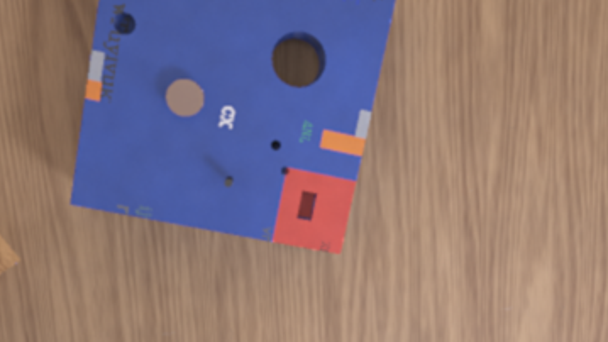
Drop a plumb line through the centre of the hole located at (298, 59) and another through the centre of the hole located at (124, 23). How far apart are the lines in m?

0.092

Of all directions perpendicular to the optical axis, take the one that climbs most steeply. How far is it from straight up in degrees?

83

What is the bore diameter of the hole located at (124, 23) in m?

0.011

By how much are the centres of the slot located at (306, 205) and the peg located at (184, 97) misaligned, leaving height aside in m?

0.088

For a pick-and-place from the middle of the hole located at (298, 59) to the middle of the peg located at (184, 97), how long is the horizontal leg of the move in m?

0.064

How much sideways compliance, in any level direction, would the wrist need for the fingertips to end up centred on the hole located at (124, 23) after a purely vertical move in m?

0.132

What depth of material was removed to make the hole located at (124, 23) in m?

0.017

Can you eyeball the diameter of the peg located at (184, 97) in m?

0.019

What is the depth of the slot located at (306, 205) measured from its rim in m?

0.009

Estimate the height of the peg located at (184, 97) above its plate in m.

0.007

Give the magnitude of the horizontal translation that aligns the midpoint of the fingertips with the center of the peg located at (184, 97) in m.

0.084

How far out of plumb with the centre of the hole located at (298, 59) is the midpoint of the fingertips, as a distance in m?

0.077

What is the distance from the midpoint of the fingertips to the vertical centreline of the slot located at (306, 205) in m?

0.004

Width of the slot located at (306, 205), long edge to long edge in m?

0.009

